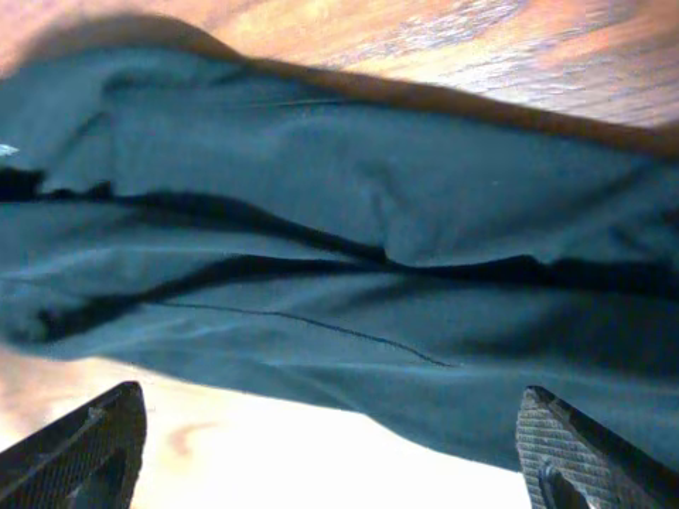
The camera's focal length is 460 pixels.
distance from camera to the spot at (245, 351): 241 millimetres
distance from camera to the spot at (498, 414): 195 millimetres
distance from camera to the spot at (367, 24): 153 millimetres
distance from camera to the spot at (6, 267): 274 millimetres
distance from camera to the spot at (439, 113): 152 millimetres
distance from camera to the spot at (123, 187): 227 millimetres
